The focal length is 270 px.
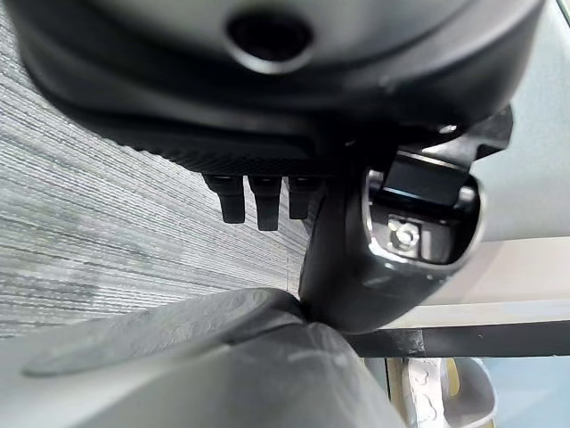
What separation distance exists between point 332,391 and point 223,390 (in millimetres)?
33

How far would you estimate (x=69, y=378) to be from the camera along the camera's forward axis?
13.4cm

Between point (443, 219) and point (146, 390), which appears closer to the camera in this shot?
point (443, 219)

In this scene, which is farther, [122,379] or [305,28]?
[122,379]

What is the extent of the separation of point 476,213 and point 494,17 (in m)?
0.036

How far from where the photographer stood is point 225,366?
0.084m

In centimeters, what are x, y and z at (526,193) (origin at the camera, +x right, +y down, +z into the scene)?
(44.5, -6.0, 52.3)

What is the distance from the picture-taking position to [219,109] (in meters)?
0.055

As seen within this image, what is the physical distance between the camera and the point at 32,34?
4.3cm

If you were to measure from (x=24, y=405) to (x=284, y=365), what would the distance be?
0.466 feet

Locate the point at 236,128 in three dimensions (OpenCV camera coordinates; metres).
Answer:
(-0.014, -0.021, 0.060)

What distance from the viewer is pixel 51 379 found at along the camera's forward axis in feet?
0.456

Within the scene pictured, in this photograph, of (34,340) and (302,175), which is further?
(34,340)

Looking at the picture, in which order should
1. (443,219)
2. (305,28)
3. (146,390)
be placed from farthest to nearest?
1. (146,390)
2. (443,219)
3. (305,28)

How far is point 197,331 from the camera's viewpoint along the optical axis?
0.112 metres

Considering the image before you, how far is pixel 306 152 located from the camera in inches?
2.58

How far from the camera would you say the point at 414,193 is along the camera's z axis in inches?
2.39

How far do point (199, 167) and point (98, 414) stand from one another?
107 millimetres

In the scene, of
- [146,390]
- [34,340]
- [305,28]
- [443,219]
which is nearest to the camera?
[305,28]

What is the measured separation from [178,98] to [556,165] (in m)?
0.636

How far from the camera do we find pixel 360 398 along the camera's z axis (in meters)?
0.068

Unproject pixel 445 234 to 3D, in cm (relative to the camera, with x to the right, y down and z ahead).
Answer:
(3.5, 0.3, 6.3)

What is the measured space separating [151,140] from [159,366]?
83mm
